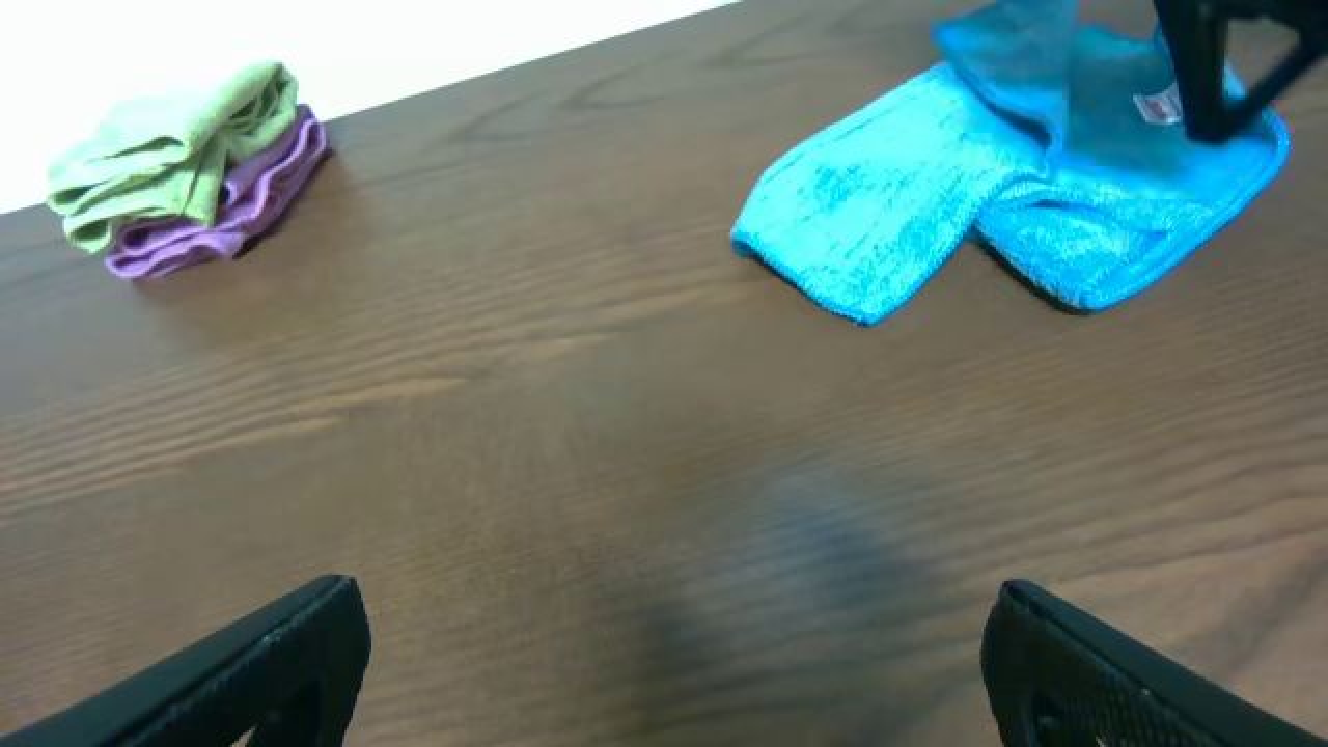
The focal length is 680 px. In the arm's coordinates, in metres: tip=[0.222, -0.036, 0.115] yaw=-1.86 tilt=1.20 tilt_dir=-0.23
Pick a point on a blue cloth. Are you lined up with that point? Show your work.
Blue cloth: pixel (1007, 148)
Where the gripper would land if lowered straight down: below the picture
Error right in the picture ≈ 0.151 m
Error up in the picture ≈ 0.263 m
Picture right, in the arm's axes = (cos(yaw), sin(yaw)) = (cos(-1.86), sin(-1.86)) = (-0.285, -0.958)
Picture up, in the arm's axes = (-sin(yaw), cos(yaw)) = (0.958, -0.285)
Move = error right · picture right + error up · picture up = 0.151 · (-0.285, -0.958) + 0.263 · (0.958, -0.285) = (0.209, -0.220) m
New position = tip + move = (0.222, -0.036) + (0.209, -0.220) = (0.431, -0.256) m
Length of the move = √(0.209² + (-0.220)²) = 0.303 m
Lined up (within 0.02 m)? 0.303 ≥ 0.02, so no
